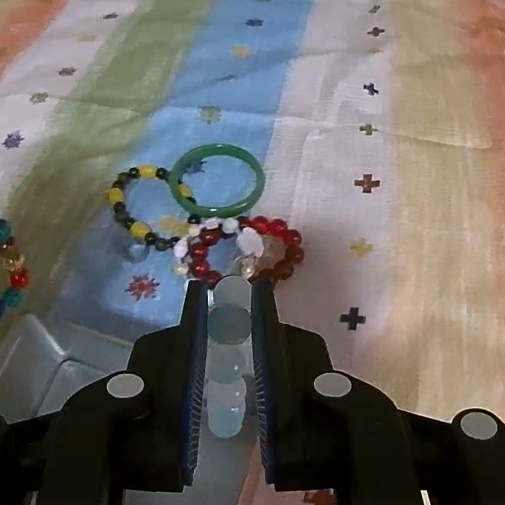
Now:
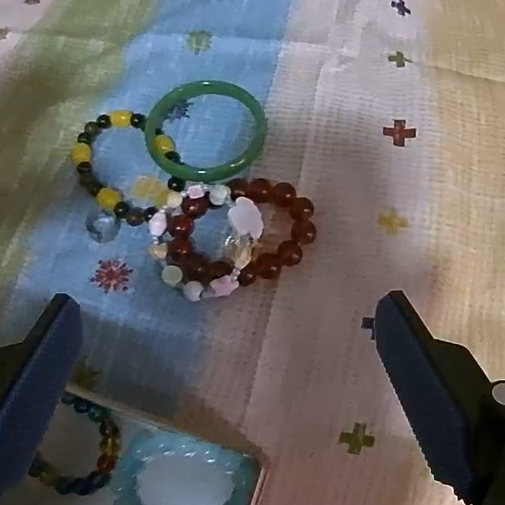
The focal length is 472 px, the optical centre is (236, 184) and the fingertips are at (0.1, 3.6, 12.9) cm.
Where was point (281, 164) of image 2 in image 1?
[276, 206]
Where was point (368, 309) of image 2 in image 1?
[344, 308]
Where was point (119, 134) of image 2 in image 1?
[146, 183]
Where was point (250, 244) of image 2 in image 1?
[254, 262]
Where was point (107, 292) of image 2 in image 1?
[139, 300]
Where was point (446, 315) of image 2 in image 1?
[403, 317]
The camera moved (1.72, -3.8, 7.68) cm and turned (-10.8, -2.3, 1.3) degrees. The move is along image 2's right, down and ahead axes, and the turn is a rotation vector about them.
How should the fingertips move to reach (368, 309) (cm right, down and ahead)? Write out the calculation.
In image 1: (344, 308)
Lens distortion: small
Corrected for the turn = (344, 308) rotated by (10.8, 2.3, -1.3) degrees = (362, 214)
Shift in y = 214 − 309 = -95 px
Pixels from centre = 214 − 184 = 30 px
Depth = (focal length × move down − pixels from centre × move ahead) / shift = (472 × (-3.8) − 30 × 7.68) / (-95) = (-1793.6 − 230.4) / (-95) = -2024 / (-95) = 21.3 cm
Right of the camera ≈ 6.3 cm
Down from the camera ≈ 5.9 cm
Offset = (right, down, depth) − fingertips = (6.3, 5.9, 21.3) − (0.1, 3.6, 12.9) = (6.2, 2.3, 8.4) cm
Between the fingers? no
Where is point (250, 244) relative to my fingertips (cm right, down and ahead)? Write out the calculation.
In image 1: (254, 262)
Lens distortion: small
Corrected for the turn = (254, 262) rotated by (10.8, 2.3, -1.3) degrees = (273, 172)
Shift in y = 172 − 244 = -72 px
Pixels from centre = 172 − 184 = -12 px
Depth = (focal length × move down − pixels from centre × move ahead) / shift = (472 × (-3.8) − (-12) × 7.68) / (-72) = (-1793.6 − (-92.16)) / (-72) = -1701.44 / (-72) = 23.6 cm
Right of the camera = (x − centre x) × depth / focal length = (250 − 236) × 23.6 / 472 = 0.7 cm
Down from the camera = (y − centre y) × depth / focal length = (244 − 184) × 23.6 / 472 = 3.0 cm
Offset = (right, down, depth) − fingertips = (0.7, 3.0, 23.6) − (0.1, 3.6, 12.9) = (0.6, -0.6, 10.7) cm
Between the fingers? no
